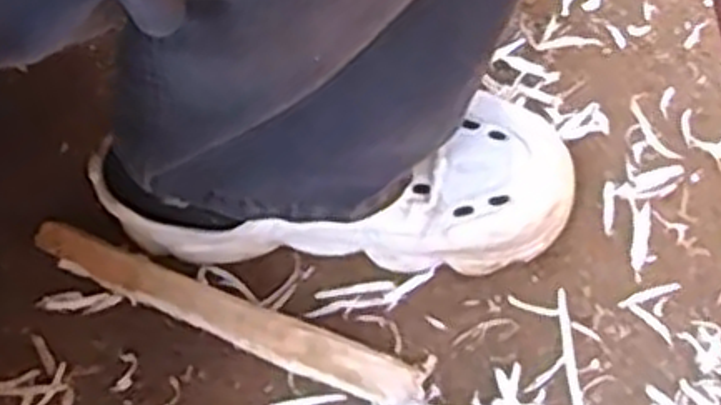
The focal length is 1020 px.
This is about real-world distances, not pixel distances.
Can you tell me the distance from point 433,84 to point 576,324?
0.227m

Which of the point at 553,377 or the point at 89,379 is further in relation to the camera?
the point at 89,379

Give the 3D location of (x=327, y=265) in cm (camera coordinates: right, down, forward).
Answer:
(-2.1, 3.9, 63.5)

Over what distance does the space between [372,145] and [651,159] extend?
21.7 cm

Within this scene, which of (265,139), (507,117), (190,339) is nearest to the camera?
(265,139)

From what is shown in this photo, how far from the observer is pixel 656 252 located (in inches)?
24.55

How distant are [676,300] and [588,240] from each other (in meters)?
0.067

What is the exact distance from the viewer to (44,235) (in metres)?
0.669

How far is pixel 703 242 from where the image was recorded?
0.632 m

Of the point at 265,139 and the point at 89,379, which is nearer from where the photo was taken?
the point at 265,139

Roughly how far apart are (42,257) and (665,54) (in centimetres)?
42.7

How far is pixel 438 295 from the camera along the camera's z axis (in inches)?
24.03

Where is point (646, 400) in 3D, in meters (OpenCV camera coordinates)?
(0.169, 0.117, 0.604)

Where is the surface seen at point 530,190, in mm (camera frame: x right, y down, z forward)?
(93, -6, 562)

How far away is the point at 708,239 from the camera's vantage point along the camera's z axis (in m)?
0.635

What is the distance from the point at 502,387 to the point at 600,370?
63mm

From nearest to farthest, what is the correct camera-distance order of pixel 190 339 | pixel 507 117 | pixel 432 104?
1. pixel 432 104
2. pixel 507 117
3. pixel 190 339

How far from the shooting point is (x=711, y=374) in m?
0.618

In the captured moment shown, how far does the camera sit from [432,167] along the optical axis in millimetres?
577

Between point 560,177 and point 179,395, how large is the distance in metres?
0.274

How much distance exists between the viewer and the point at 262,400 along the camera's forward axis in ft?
2.058

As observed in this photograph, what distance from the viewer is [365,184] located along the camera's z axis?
20.34 inches

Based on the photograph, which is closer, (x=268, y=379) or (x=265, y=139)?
(x=265, y=139)
